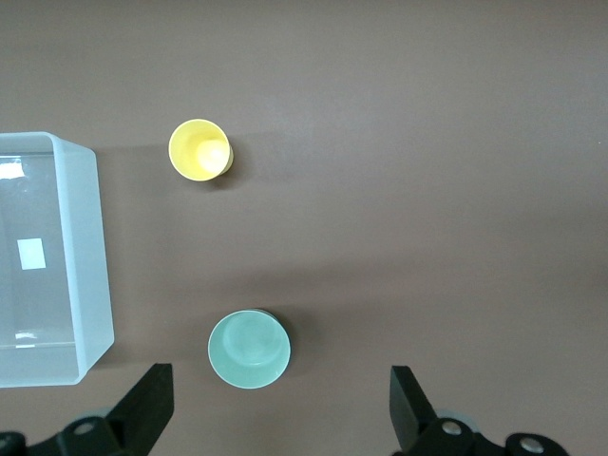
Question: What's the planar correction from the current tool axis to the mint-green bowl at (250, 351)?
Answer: left by 8.0 cm, then down by 16.1 cm

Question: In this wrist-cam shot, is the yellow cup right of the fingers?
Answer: no

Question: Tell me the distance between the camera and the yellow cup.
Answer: 53.9 cm

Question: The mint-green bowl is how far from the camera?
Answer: 57.9 cm

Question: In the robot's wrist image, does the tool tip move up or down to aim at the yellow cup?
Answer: up

